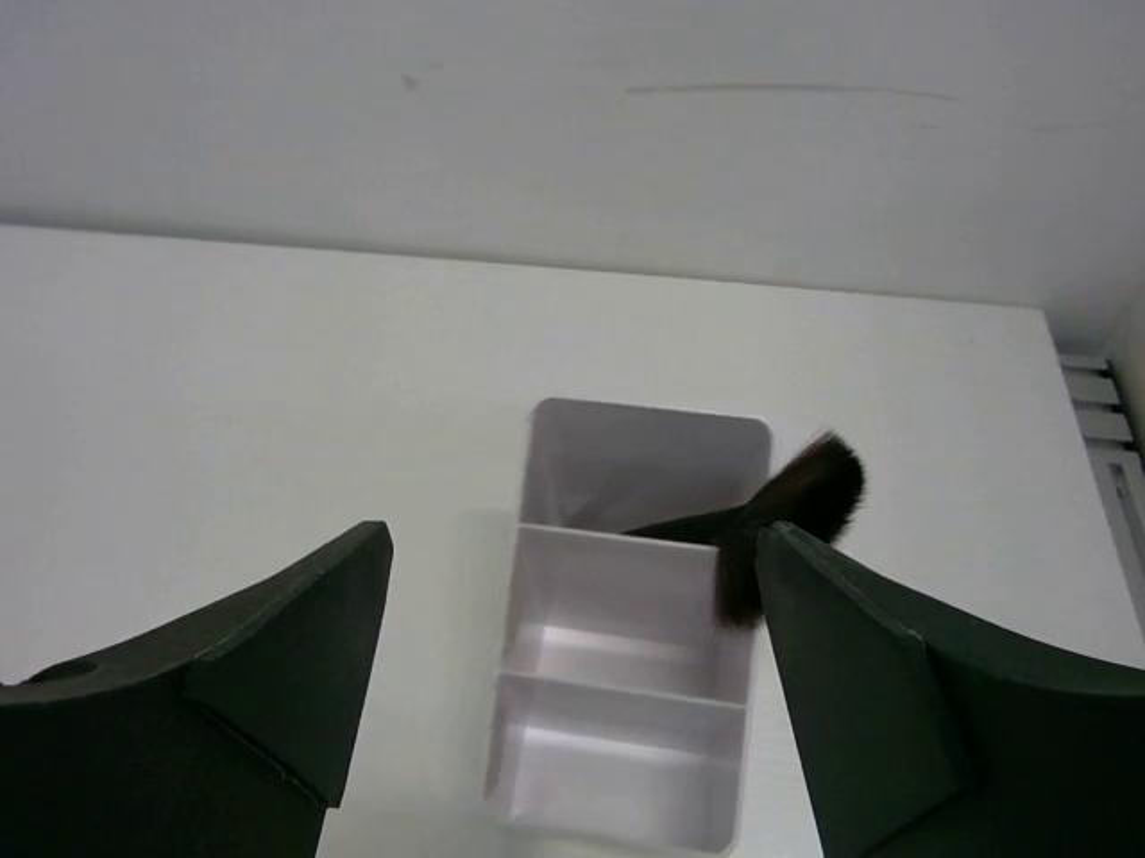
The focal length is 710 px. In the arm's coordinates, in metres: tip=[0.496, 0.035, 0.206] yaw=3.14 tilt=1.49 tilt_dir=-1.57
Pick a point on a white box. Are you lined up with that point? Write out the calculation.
White box: pixel (618, 742)
Where the gripper would land if it went straight down: (596, 761)
Offset right in the picture ≈ 0.010 m
Offset up in the picture ≈ 0.007 m
Picture right, in the arm's axes = (cos(yaw), sin(yaw)) = (cos(3.14), sin(3.14)) = (-1.000, 0.002)
Picture up, in the arm's axes = (-sin(yaw), cos(yaw)) = (-0.002, -1.000)
Move = offset right × picture right + offset up × picture up = 0.010 × (-1.000, 0.002) + 0.007 × (-0.002, -1.000) = (-0.010, -0.007) m
Target = tip + move = (0.496, 0.035) + (-0.010, -0.007) = (0.486, 0.028) m
Distance to move = √((-0.010)² + (-0.007)²) = 0.012 m
Lined up (within 0.02 m)? 0.012 < 0.02, so yes
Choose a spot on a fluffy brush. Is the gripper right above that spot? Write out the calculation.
Fluffy brush: pixel (816, 492)
Where the gripper would land if it went straight down: (596, 761)
Offset right in the picture ≈ 0.078 m
Offset up in the picture ≈ 0.052 m
Picture right, in the arm's axes = (cos(yaw), sin(yaw)) = (cos(3.14), sin(3.14)) = (-1.000, 0.002)
Picture up, in the arm's axes = (-sin(yaw), cos(yaw)) = (-0.002, -1.000)
Move = offset right × picture right + offset up × picture up = 0.078 × (-1.000, 0.002) + 0.052 × (-0.002, -1.000) = (-0.078, -0.052) m
Target = tip + move = (0.496, 0.035) + (-0.078, -0.052) = (0.418, -0.017) m
Distance to move = √((-0.078)² + (-0.052)²) = 0.094 m
Lined up (within 0.02 m)? 0.094 ≥ 0.02, so no
